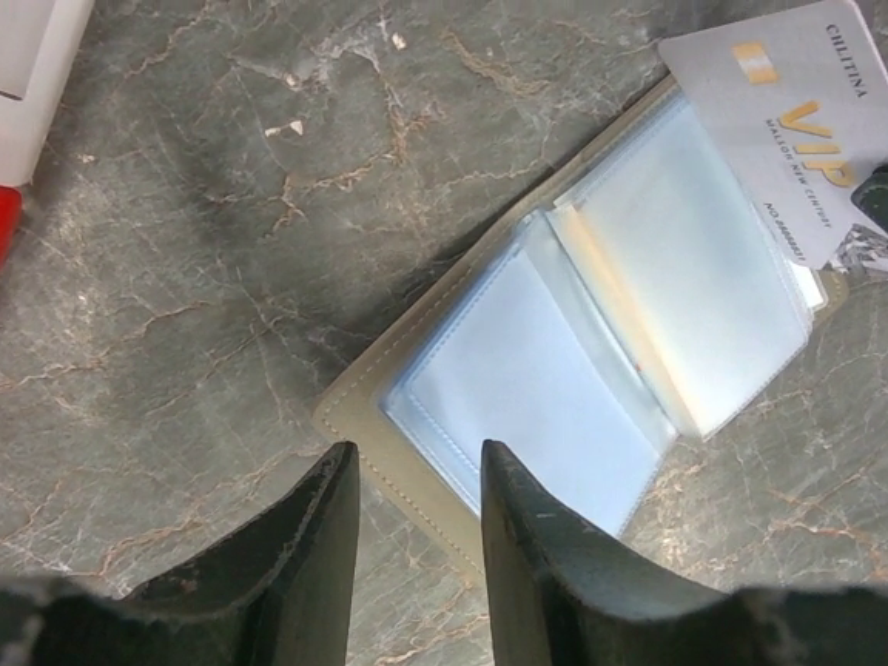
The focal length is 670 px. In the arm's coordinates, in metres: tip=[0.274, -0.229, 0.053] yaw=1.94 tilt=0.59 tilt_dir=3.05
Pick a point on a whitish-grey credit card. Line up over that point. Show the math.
Whitish-grey credit card: at (782, 76)
Where the gripper would land: (398, 422)
Gap right in the picture ≈ 0.088 m
Gap up in the picture ≈ 0.080 m
Picture right, in the arm's axes = (cos(yaw), sin(yaw)) = (cos(1.94), sin(1.94)) = (-0.361, 0.933)
Picture up, in the arm's axes = (-sin(yaw), cos(yaw)) = (-0.933, -0.361)
Move = gap right * picture right + gap up * picture up = 0.088 * (-0.361, 0.933) + 0.080 * (-0.933, -0.361) = (-0.106, 0.053) m
Goal = tip + move = (0.274, -0.229) + (-0.106, 0.053) = (0.168, -0.176) m
Length of the move = sqrt((-0.106)^2 + 0.053^2) = 0.119 m
Lined up before the move (within 0.02 m)? 0.119 >= 0.02, so no
